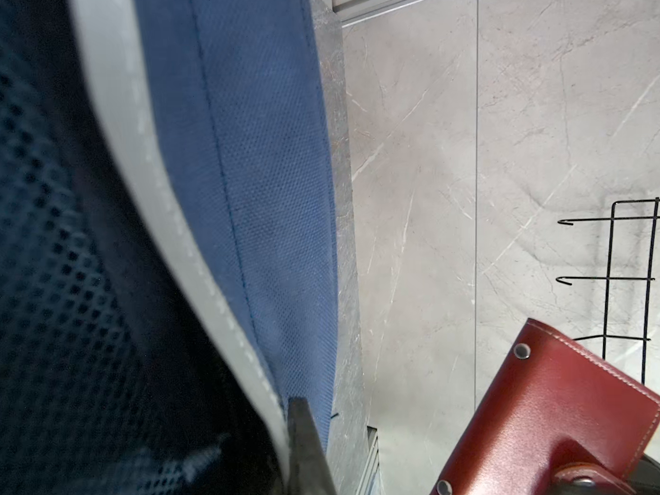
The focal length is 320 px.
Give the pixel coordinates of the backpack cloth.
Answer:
[251, 166]

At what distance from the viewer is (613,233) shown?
48.6cm

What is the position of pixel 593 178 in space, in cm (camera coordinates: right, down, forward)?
(34.8, -8.7, 48.1)

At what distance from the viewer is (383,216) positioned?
0.587 m

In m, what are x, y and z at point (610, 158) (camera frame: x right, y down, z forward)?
(0.361, -0.110, 0.471)

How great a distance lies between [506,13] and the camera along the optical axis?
476 millimetres

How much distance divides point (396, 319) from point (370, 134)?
319mm

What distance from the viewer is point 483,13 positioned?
0.484 metres

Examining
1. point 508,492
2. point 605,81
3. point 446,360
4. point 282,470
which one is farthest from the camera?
point 446,360

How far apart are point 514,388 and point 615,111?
45.9 centimetres

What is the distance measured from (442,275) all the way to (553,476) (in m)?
0.425

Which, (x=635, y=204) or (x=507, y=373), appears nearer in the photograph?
(x=507, y=373)

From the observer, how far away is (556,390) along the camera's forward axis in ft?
0.545

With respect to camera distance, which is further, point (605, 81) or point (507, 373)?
point (605, 81)

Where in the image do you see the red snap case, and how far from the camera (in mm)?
(547, 423), 165 mm

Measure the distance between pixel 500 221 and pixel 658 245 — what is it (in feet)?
0.572

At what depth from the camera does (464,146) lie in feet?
1.728

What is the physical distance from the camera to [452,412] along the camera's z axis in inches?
24.32

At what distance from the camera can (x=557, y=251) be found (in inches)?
20.17
